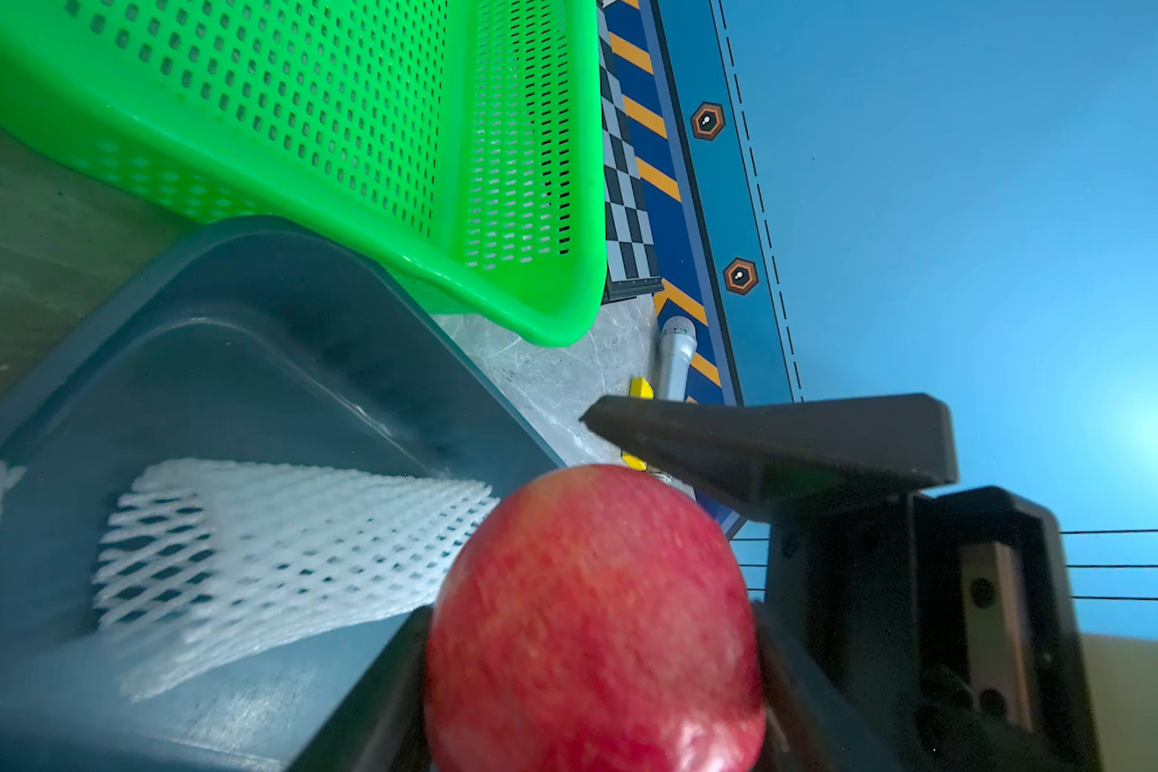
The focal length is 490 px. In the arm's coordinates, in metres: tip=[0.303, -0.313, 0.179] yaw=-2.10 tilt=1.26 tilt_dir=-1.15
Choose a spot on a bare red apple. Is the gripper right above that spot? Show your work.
Bare red apple: pixel (593, 628)
Where the gripper would land: (178, 613)
Error right in the image ≈ -0.021 m (measured parallel to the ground, though from here the point appears right of the landing spot)
Error up in the image ≈ 0.002 m
Image right, in the arm's axes = (cos(yaw), sin(yaw)) = (cos(-2.10), sin(-2.10)) = (-0.505, -0.863)
Image up, in the arm's axes = (-sin(yaw), cos(yaw)) = (0.863, -0.505)
Move = error right * image right + error up * image up = -0.021 * (-0.505, -0.863) + 0.002 * (0.863, -0.505) = (0.012, 0.017) m
Goal = tip + move = (0.303, -0.313) + (0.012, 0.017) = (0.315, -0.296) m
Length of the move = sqrt(0.012^2 + 0.017^2) = 0.021 m
Lined up (within 0.02 m)? 0.021 >= 0.02, so no
